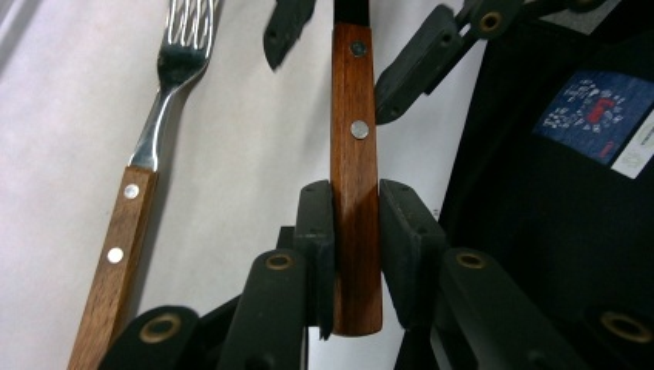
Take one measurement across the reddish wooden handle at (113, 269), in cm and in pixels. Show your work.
Physical span: about 1.5 cm
Endpoints: (97, 265), (134, 276)
Span in the image = sqrt((134 - 97)^2 + (276 - 265)^2) = 39 px
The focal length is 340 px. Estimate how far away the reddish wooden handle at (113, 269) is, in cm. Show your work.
Distance from the camera = focal length * physical span / span in the image = 340 * 1.5 / 39 = 13.1 cm
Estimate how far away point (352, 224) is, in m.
0.085
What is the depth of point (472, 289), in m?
0.059
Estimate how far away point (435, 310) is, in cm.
7.3
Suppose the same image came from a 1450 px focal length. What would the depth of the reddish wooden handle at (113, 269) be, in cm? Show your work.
Distance from the camera = focal length * physical span / span in the image = 1450 * 1.5 / 39 = 55.8 cm
